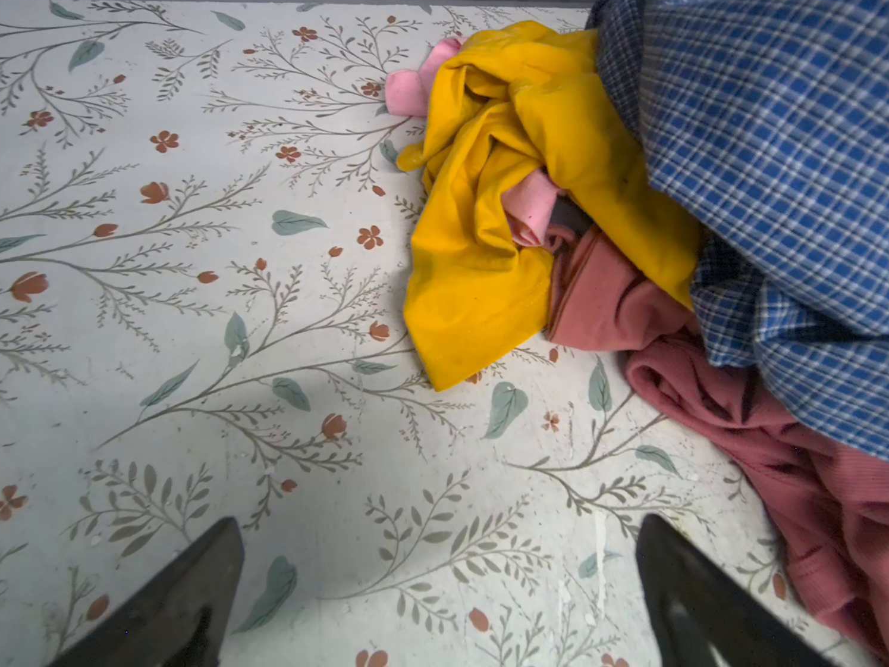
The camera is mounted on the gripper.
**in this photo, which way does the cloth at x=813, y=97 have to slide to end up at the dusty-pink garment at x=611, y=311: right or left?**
Left

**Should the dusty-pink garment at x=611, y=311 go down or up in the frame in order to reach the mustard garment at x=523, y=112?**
Up

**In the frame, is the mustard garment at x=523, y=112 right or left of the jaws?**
Right

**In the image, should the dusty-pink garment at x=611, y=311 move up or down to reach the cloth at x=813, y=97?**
Up

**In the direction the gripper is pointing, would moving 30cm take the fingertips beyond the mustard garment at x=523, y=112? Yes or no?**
Yes

